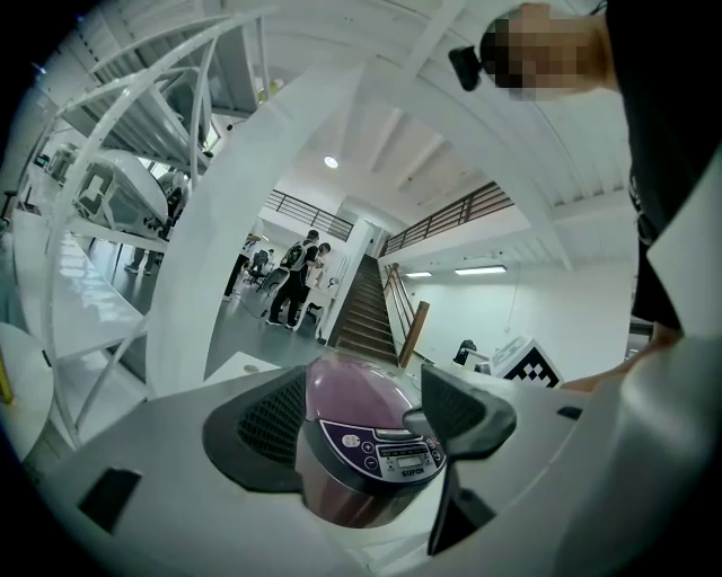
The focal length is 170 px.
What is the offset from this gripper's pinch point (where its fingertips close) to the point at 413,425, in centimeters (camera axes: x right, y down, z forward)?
(5.3, 12.6, 6.7)

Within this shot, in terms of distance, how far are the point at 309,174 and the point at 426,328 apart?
7.47 meters

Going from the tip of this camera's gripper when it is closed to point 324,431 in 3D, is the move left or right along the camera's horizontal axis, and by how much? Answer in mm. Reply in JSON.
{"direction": "left", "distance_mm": 59}

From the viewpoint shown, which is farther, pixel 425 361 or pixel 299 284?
pixel 425 361

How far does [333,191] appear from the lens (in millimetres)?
6733

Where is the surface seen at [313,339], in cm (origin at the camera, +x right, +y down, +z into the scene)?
(-85.3, 87.7, 260.2)

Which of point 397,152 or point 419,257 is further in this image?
point 397,152

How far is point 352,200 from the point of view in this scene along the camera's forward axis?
7.12 metres

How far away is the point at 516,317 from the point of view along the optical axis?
7.851 ft

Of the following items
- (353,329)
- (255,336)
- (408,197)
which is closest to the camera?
(255,336)

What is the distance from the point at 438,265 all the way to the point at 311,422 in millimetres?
4798

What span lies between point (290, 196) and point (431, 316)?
6829 millimetres

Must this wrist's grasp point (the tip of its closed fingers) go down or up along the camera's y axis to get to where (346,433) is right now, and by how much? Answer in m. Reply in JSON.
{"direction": "down", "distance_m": 0.133}

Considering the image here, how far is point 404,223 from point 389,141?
11.996 feet

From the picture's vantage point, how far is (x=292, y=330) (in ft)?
8.63

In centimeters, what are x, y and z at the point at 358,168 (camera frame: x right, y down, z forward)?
(-34.5, -520.2, 663.9)

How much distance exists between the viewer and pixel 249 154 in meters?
0.52

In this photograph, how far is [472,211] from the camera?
9.510 feet

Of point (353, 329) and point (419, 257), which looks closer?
point (353, 329)

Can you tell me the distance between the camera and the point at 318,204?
262.28 inches

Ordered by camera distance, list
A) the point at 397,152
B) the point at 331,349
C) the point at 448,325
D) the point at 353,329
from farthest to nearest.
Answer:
the point at 397,152 > the point at 448,325 > the point at 353,329 > the point at 331,349

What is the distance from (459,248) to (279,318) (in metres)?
3.50

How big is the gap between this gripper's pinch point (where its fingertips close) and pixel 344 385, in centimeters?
20.0

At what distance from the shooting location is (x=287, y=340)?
86.09 inches

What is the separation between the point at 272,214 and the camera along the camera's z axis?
5949 millimetres

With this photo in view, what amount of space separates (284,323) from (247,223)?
2.37 m

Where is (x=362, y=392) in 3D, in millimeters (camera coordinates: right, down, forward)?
(-6, 184, 262)
